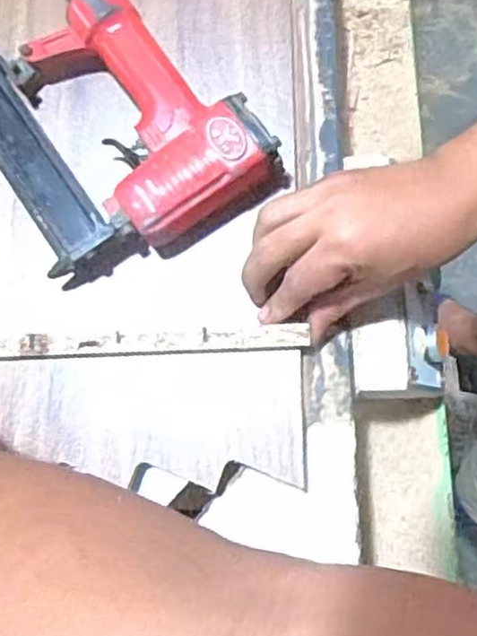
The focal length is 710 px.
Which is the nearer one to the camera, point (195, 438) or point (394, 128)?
point (195, 438)

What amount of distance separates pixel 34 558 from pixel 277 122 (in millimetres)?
403

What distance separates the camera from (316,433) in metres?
0.509

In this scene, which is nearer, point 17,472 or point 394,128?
point 17,472

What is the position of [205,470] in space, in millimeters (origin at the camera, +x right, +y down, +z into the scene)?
(-21, 101, 489)

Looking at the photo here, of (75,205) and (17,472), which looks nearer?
(17,472)

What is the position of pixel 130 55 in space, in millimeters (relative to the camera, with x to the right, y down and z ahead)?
(-77, -189, 495)

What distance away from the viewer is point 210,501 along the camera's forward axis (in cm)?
50.9

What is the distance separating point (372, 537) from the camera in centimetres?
62.5

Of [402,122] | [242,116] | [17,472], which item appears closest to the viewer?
[17,472]

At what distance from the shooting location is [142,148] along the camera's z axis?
0.496m

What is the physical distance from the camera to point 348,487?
1.655 feet

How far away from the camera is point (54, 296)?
1.672 ft

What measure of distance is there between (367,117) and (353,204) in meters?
0.282

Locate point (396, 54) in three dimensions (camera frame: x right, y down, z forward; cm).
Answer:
(15.4, -25.6, 65.7)

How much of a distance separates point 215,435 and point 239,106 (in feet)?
0.737

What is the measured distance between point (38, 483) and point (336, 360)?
0.301 m

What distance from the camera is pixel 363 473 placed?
2.078ft

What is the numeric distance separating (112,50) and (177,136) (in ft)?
0.283

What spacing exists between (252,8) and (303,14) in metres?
0.042

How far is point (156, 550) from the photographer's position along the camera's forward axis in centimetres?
21.0

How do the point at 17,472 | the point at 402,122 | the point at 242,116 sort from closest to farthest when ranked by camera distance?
the point at 17,472, the point at 242,116, the point at 402,122

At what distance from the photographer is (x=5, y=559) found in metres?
0.207
